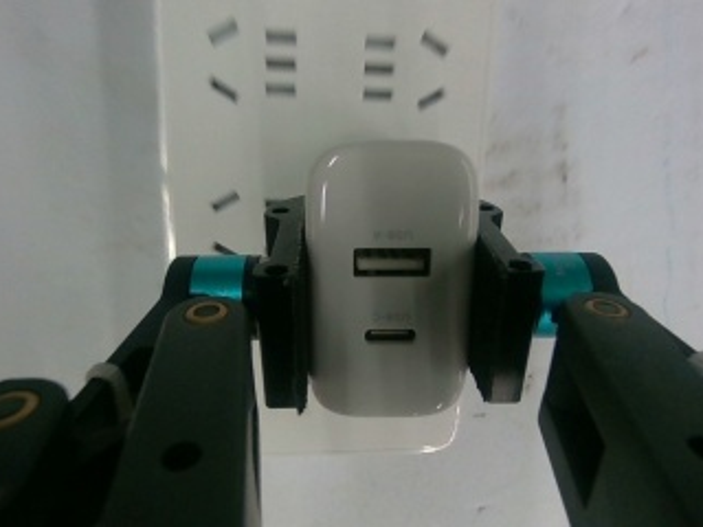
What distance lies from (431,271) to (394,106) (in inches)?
1.99

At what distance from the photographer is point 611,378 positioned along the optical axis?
6.1 centimetres

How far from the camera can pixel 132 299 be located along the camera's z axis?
15.7 centimetres

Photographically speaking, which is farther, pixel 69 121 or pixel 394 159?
pixel 69 121

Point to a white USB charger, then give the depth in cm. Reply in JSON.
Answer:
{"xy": [392, 297], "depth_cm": 9.8}

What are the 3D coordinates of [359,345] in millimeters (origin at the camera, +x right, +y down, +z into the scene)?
(2, 17, 101)

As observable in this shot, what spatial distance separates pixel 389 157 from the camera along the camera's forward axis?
0.093 metres

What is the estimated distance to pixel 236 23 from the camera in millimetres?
116

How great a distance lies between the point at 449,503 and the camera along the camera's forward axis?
0.191m

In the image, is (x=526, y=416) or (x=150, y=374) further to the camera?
(x=526, y=416)

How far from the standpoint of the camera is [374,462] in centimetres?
18.2

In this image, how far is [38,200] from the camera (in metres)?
0.146

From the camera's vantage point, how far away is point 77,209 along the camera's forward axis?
14.8 centimetres

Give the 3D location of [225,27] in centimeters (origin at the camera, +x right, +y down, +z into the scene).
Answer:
(-3.1, -5.8, 11.6)

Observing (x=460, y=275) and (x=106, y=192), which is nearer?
(x=460, y=275)

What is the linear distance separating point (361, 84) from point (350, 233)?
48 mm

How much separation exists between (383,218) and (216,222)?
0.171 feet

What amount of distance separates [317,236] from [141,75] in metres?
0.089
